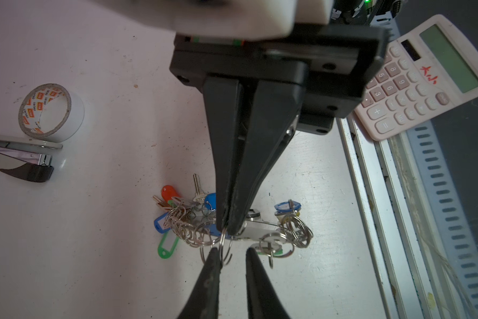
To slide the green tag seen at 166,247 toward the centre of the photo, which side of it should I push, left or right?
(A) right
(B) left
B
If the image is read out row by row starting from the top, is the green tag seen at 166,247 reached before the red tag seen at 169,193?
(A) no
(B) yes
A
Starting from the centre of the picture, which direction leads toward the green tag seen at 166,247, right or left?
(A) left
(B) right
A
